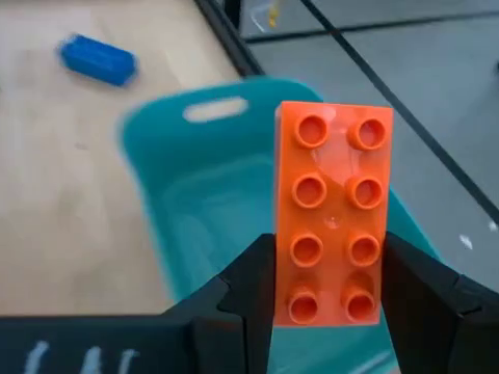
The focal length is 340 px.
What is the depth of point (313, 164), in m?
0.093
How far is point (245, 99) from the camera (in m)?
0.254
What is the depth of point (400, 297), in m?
0.081
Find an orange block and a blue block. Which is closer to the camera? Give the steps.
Orange block: at (333, 135), depth ≈ 9.2 cm
Blue block: at (95, 58), depth ≈ 31.9 cm
Compare the depths: 9.2 < 31.9
Closer: orange block
